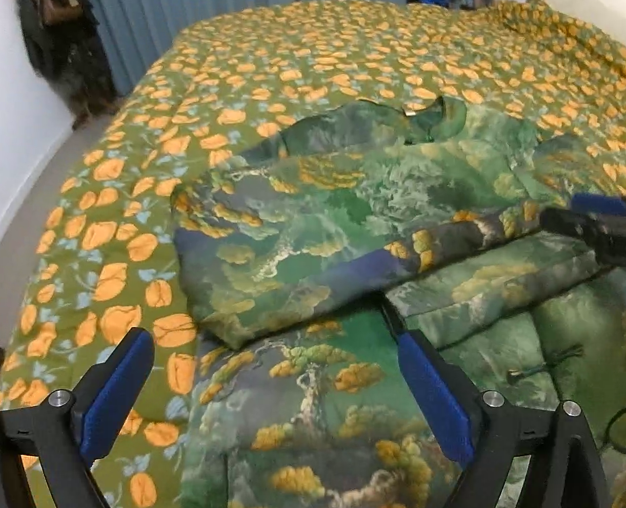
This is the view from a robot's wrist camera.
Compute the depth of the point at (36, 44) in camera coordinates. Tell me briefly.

Approximately 1035mm.

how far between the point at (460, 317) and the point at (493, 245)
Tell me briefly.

~77mm

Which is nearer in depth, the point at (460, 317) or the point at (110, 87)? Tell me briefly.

The point at (460, 317) sits closer.

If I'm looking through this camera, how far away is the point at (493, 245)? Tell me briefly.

232mm from the camera.

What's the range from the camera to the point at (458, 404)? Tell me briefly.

Somewhere near 72mm.

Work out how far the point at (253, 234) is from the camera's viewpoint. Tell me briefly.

It's roughly 250mm from the lens.

